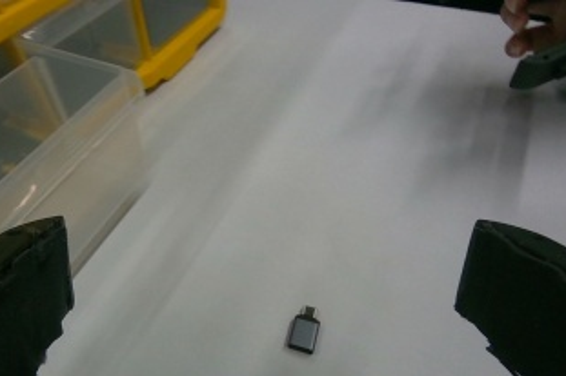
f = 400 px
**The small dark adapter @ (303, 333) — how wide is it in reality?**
About 1.6 centimeters across.

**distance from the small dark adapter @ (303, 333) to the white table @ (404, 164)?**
Best guess: 16.7 centimeters.

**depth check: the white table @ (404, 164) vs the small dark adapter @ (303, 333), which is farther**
Farther: the white table

